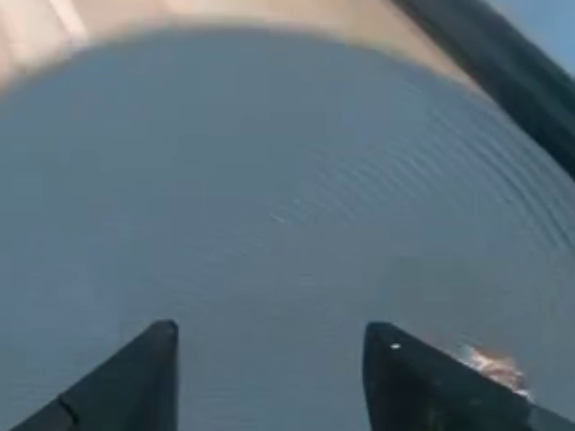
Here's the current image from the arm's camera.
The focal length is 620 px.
checking depth order, the spot at (114, 88) or the spot at (408, 411) nearer the camera?
Answer: The spot at (408, 411) is closer.
How far away does the spot at (393, 356) sit from the point where this was shot? (in mm)
Answer: Approximately 93 millimetres.
Camera distance of the spot at (158, 116)? (in mm)
Answer: 317 millimetres from the camera.
Depth to the spot at (348, 361), please. (in mm)
Answer: Its depth is about 237 millimetres.
Depth estimate for the spot at (507, 300), please. (in mm)
Answer: It's about 244 millimetres away.
please estimate depth for the spot at (443, 204)
(in mm)
Answer: Its depth is about 271 millimetres.
